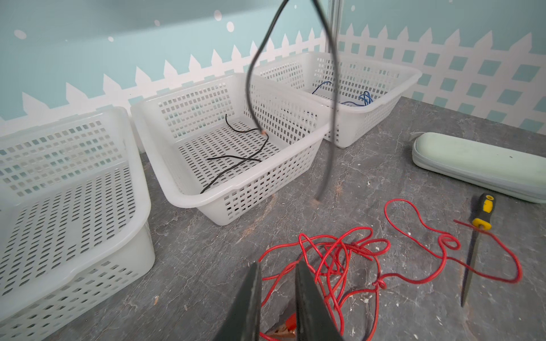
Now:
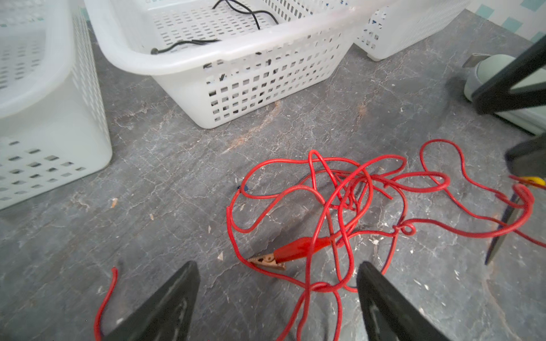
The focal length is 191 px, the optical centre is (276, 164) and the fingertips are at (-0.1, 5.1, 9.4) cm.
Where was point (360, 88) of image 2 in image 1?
[334, 172]
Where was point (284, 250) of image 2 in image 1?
[292, 319]
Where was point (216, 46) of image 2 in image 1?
[230, 182]
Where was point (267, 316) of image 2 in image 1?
out of view
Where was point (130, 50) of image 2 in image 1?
[182, 194]
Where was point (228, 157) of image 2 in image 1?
[241, 245]
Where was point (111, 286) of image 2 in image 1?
out of view
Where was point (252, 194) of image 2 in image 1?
[263, 274]
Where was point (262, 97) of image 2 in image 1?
[261, 195]
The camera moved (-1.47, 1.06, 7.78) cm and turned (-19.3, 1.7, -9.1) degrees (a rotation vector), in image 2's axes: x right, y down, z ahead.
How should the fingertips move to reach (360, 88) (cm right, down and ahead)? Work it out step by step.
Match in image 1: (334, 172)
Lens distortion: small, but non-square pixels can throw off triangulation
Depth ~ 27.1 cm
Right of the camera ~ 11.8 cm
Down from the camera ~ -10.0 cm
Offset = (right, down, depth) - fingertips = (11.8, -10.0, 27.1) - (-0.1, 5.1, 9.4) = (11.9, -15.1, 17.7) cm
If I closed now, would that point be between the fingertips? no
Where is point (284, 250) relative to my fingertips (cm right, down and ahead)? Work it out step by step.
Match in image 1: (292, 319)
Lens distortion: small, but non-square pixels can throw off triangulation
Depth ~ 14.5 cm
Right of the camera ~ 0.6 cm
Down from the camera ~ 6.2 cm
Offset = (right, down, depth) - fingertips = (0.6, 6.2, 14.5) - (-0.1, 5.1, 9.4) = (0.7, 1.1, 5.1) cm
If I closed now, would that point be between the fingertips? no
